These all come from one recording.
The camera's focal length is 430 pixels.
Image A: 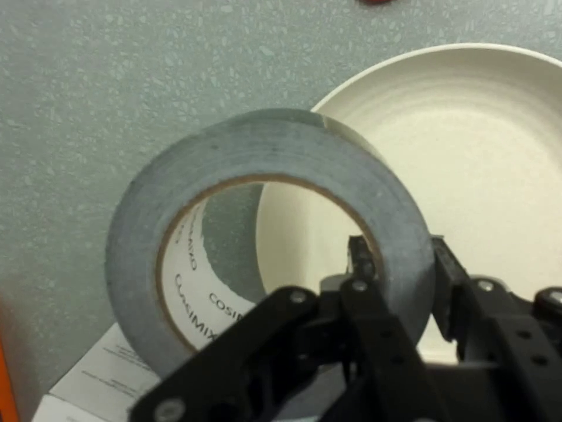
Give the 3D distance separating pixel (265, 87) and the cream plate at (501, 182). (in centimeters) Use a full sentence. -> The direct distance between pixel (265, 87) and the cream plate at (501, 182) works out to 17.5 cm.
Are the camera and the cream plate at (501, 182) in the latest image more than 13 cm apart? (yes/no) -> yes
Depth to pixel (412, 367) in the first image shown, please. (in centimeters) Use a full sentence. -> From where the picture was taken, pixel (412, 367) in the first image shown is about 8.4 cm away.
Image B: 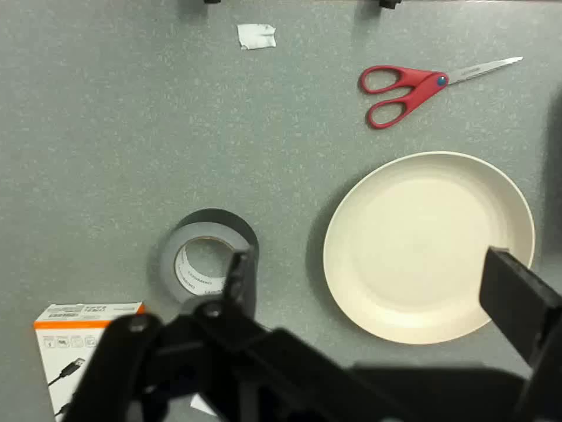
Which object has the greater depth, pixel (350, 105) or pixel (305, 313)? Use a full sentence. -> Between pixel (350, 105) and pixel (305, 313), the object deeper in the scene is pixel (305, 313).
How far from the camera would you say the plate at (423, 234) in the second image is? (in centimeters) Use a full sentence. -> Judging by eye, the plate at (423, 234) in the second image is 54.5 cm from the camera.
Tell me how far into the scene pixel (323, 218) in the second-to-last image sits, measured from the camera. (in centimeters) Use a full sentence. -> The image puts pixel (323, 218) in the second-to-last image at a depth of 31.2 cm.
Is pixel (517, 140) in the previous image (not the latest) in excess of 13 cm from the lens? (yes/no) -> yes
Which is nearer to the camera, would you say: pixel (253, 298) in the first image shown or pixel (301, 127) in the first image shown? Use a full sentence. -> When pixel (253, 298) in the first image shown and pixel (301, 127) in the first image shown are compared by distance to the camera, the closer is pixel (301, 127) in the first image shown.
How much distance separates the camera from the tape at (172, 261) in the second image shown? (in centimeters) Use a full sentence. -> In camera coordinates, the tape at (172, 261) in the second image shown has a depth of 50.9 cm.
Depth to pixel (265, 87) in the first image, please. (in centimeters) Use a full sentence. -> The z-distance from the camera to pixel (265, 87) in the first image is 29.5 cm.
